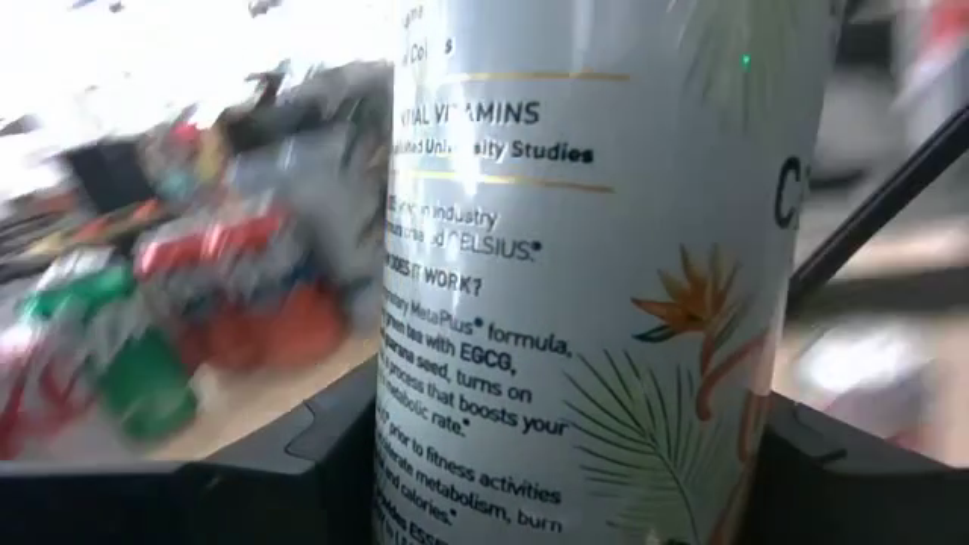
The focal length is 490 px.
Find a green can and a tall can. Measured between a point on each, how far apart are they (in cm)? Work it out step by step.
Green can: pixel (96, 305), depth ≈ 29.4 cm
Tall can: pixel (607, 120), depth ≈ 5.1 cm
Offset in the image plane ≈ 25.3 cm
Depth offset = 29.4 − 5.1 = 24.3 cm
Straight-line distance = √(offset in the image plane² + depth offset²) = √(25.3² + 24.3²) = 35.1 cm
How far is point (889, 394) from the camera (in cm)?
23.0
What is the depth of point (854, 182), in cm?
68.5
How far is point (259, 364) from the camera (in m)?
0.37
